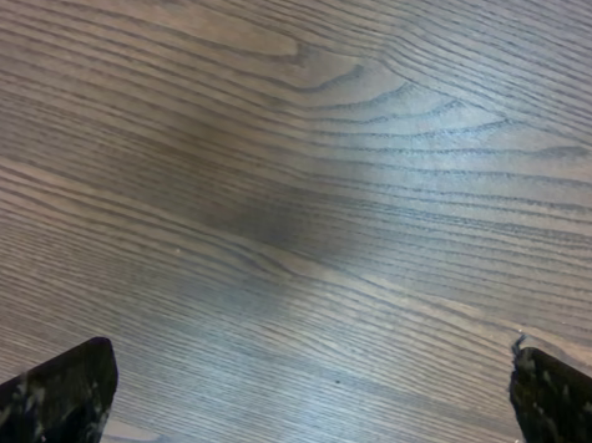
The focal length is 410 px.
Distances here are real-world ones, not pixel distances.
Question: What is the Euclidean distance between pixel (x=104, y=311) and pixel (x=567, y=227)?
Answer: 31.0 centimeters.

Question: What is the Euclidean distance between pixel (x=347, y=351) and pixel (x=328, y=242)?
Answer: 7.8 centimeters.

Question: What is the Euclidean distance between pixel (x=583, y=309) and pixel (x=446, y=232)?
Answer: 10.9 centimeters.

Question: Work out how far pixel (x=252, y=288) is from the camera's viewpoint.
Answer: 26.9 centimeters.

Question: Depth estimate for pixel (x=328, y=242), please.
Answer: 25.9 centimeters.

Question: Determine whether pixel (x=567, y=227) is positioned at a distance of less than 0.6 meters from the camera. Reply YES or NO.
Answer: YES.

